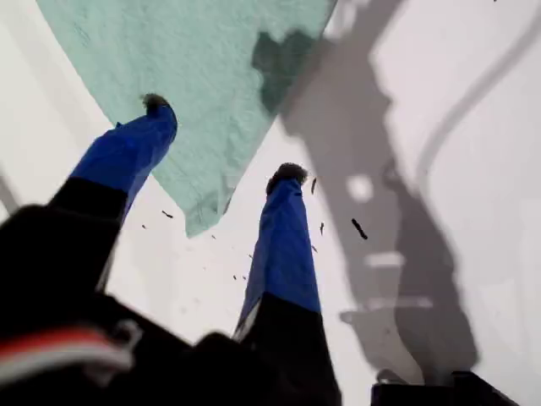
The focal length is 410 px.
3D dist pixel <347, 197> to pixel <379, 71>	7.1 cm.
